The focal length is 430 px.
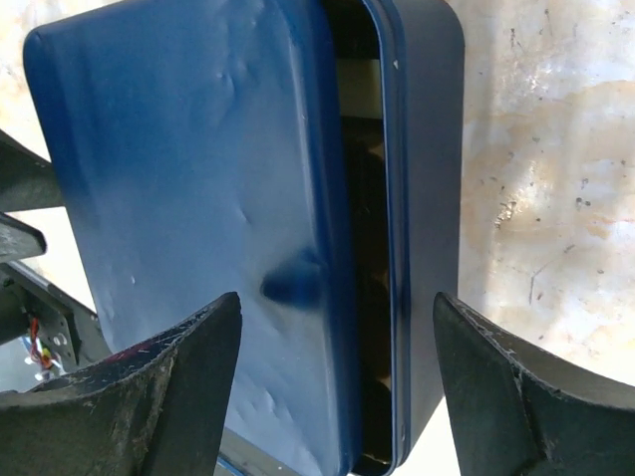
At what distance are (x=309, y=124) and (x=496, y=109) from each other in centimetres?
7.7

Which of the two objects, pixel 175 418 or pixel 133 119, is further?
pixel 133 119

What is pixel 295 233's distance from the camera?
0.14 meters

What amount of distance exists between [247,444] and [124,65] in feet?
0.93

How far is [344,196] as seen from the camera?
13.0 centimetres

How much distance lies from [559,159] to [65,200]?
9.27 inches

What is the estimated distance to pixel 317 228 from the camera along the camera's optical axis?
12.9 cm

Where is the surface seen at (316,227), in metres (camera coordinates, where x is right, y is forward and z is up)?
(0.000, 0.129, 0.003)

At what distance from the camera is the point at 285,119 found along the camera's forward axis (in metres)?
0.12

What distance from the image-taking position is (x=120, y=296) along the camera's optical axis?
9.25 inches

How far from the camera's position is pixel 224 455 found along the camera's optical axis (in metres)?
0.36

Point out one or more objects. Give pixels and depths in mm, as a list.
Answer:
- lid [195, 148]: 153 mm

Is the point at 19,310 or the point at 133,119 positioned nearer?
the point at 133,119

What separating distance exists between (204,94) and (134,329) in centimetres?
14.9

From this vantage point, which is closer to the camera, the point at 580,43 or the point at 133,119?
the point at 580,43

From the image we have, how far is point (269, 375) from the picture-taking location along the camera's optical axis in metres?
0.17

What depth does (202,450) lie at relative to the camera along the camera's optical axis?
4.27 inches

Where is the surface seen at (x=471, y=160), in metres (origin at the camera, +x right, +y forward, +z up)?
(0.060, 0.164, 0.030)
